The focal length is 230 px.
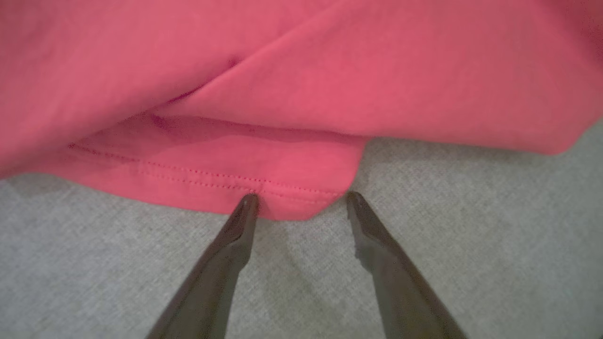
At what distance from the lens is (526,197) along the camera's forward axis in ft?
0.373

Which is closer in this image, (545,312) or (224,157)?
(224,157)

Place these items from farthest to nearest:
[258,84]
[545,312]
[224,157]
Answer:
[545,312] > [224,157] > [258,84]

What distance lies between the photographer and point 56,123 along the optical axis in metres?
0.073

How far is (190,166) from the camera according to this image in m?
0.096

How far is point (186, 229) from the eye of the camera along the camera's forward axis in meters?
0.097

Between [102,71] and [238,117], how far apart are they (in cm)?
4.7

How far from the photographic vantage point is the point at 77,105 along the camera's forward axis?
0.238 feet

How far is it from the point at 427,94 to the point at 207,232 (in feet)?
0.328

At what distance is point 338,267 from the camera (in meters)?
0.102

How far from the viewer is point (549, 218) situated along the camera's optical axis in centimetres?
11.6

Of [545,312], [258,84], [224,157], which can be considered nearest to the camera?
[258,84]

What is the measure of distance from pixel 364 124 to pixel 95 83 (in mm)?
91

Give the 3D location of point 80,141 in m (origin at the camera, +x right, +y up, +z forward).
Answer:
(-0.090, 0.016, 0.091)

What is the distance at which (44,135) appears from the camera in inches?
2.92

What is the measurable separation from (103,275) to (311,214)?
0.092 m

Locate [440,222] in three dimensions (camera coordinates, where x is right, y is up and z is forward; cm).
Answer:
(6.6, -2.1, 10.8)

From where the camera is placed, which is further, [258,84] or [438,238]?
[438,238]

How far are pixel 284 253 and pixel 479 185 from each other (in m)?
0.099

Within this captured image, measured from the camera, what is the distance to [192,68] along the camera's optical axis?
7.4cm

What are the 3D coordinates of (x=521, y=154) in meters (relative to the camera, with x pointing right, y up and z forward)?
(0.113, 0.013, 0.113)

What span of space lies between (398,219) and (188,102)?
99 millimetres

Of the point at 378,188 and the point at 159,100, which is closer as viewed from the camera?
the point at 159,100
